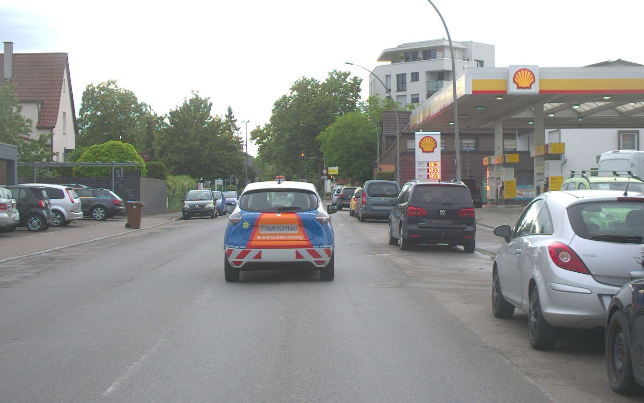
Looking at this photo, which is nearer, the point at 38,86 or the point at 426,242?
the point at 426,242

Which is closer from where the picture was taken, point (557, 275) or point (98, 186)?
point (557, 275)

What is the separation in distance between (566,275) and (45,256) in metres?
17.9

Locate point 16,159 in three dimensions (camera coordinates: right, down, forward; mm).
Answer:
(-13910, -1719, 52684)

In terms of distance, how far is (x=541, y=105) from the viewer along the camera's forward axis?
53.9m

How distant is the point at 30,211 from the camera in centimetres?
3820

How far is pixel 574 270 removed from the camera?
9994mm

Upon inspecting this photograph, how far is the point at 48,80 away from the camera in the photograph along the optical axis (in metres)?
77.2

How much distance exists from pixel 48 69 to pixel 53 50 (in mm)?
1713

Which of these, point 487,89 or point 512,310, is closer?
point 512,310

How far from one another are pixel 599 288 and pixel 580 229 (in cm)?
61

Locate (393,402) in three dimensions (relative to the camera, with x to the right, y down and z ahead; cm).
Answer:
(51, 142, 804)

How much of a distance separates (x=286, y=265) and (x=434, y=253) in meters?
9.23

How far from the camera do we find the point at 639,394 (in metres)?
8.04

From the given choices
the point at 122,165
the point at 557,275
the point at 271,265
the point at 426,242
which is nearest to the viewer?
the point at 557,275

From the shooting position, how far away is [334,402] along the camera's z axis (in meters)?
7.96

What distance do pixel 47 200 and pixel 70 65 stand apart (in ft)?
134

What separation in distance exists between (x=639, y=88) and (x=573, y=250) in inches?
1505

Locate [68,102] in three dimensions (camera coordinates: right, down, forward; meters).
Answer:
(-16.64, -6.23, 76.03)

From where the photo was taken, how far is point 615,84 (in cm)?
4642

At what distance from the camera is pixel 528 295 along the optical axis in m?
11.6

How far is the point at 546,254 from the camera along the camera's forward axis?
409 inches

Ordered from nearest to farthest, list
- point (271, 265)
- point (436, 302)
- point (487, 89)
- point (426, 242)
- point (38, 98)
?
point (436, 302) → point (271, 265) → point (426, 242) → point (487, 89) → point (38, 98)
